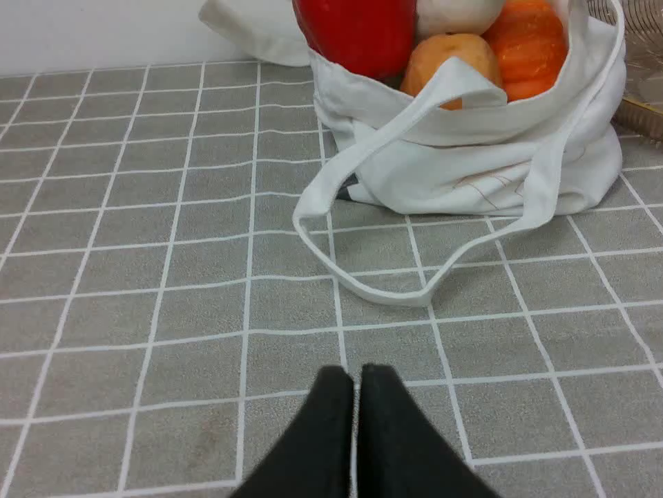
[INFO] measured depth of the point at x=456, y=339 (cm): 30
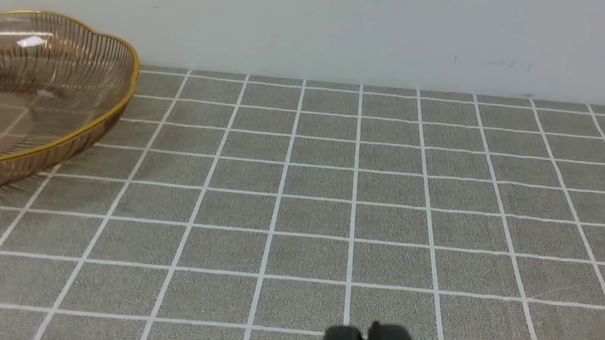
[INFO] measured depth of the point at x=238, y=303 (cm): 34
